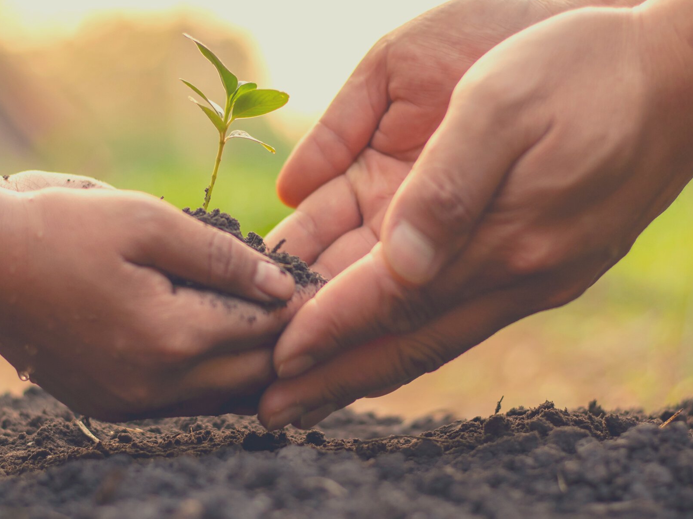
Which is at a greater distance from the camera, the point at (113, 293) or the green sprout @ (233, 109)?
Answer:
The green sprout @ (233, 109).
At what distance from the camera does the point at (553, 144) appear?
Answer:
19.3 cm.
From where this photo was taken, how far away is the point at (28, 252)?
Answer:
19.2 cm.
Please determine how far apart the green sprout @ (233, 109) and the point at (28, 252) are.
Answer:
9.7 cm.
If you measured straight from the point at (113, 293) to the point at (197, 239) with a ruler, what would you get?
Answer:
2.6 cm.
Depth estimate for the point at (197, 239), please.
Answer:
19.9 cm.
